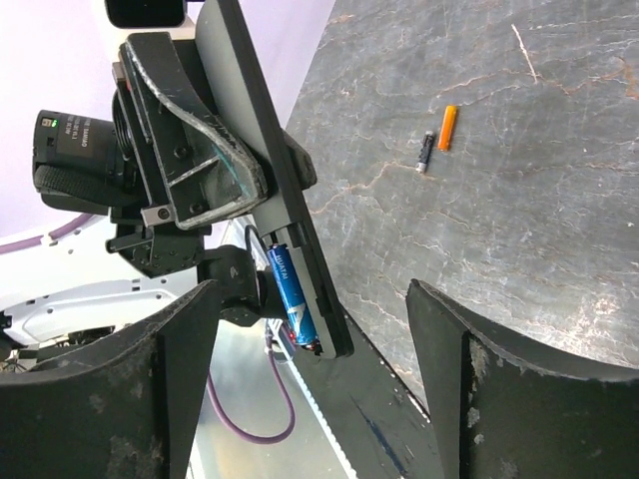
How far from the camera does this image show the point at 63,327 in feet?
1.353

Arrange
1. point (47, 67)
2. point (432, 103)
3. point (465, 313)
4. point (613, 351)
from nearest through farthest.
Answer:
point (465, 313) → point (613, 351) → point (432, 103) → point (47, 67)

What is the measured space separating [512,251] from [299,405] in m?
0.340

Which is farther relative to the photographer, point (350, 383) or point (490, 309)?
point (350, 383)

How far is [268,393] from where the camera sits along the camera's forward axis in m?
0.578

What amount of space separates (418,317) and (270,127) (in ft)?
0.290

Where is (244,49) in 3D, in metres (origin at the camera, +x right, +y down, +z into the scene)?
(-0.028, -0.073, 0.148)

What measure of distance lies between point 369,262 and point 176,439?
361 millimetres

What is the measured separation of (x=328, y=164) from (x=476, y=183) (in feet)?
0.787

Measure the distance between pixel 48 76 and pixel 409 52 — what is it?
0.492m

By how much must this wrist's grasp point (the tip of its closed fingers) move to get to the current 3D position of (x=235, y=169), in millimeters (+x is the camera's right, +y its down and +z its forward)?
(-30, -46, 2)

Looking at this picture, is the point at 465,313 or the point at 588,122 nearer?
the point at 465,313

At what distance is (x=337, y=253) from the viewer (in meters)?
0.498

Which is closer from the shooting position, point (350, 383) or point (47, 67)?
point (350, 383)

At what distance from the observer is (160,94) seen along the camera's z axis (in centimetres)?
18.2

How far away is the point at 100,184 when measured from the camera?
0.870ft

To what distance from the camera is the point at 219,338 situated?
0.751 meters

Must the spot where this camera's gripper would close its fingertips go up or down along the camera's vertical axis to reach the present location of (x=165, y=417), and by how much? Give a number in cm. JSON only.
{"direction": "down", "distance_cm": 2.5}

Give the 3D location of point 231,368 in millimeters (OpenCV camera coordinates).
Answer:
(-153, 227, 687)

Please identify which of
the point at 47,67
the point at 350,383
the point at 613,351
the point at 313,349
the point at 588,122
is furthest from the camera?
the point at 47,67

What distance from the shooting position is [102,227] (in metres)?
0.335

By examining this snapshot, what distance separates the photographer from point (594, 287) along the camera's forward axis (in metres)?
0.264

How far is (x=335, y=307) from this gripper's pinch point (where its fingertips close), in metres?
0.012

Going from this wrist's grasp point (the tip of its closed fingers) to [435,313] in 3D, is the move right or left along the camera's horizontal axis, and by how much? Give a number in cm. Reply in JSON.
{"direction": "right", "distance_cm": 3.7}

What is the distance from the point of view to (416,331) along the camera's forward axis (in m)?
0.135

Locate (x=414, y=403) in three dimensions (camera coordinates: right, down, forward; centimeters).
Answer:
(9.2, 15.4, 36.7)

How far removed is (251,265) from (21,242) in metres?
0.228
